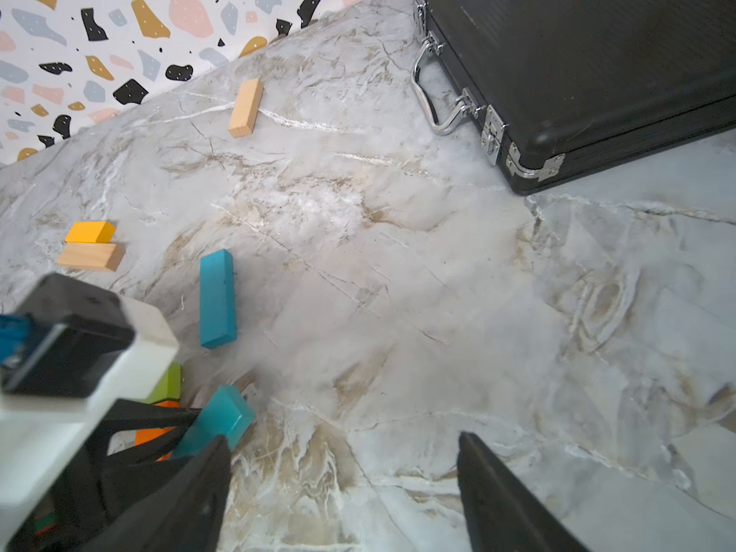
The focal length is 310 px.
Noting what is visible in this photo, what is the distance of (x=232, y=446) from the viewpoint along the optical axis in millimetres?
204

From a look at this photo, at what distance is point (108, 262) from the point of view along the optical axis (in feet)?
1.108

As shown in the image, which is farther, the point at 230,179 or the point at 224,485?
the point at 230,179

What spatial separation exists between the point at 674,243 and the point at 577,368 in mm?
111

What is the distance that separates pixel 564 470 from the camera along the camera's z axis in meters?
0.194

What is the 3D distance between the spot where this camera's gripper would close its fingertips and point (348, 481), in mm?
143

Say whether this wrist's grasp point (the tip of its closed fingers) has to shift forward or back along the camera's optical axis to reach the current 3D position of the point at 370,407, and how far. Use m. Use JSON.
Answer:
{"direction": "forward", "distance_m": 0.134}

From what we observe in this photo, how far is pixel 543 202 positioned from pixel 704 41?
0.407 ft

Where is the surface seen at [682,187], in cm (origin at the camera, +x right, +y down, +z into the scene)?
(23.1, -6.1, 24.7)

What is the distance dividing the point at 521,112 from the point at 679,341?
17.1cm

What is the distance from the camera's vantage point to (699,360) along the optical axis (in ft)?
0.666

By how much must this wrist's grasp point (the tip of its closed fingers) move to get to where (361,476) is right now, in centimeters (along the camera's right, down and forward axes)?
(0.2, 7.7, 11.7)

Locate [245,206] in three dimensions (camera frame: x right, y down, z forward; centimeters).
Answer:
(-14.0, -7.4, 34.2)

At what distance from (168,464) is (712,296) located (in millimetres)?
337

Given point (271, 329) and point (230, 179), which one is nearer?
point (271, 329)

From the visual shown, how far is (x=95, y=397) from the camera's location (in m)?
0.108

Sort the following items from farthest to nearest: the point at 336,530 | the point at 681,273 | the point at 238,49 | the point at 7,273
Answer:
the point at 238,49 → the point at 7,273 → the point at 681,273 → the point at 336,530

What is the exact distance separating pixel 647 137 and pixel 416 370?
0.226 meters

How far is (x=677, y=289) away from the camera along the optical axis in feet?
0.725

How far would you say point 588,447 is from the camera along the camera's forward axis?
7.72 inches

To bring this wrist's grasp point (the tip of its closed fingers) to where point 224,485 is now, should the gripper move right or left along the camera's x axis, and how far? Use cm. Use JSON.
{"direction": "left", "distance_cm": 3.6}

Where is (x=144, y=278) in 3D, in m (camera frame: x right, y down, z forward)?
(-0.253, 0.003, 0.331)

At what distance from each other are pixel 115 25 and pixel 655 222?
0.714 m

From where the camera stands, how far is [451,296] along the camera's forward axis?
250mm

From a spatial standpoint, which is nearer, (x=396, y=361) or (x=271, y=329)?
(x=396, y=361)

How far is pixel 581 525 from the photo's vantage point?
0.183 metres

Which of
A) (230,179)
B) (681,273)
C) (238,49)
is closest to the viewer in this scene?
(681,273)
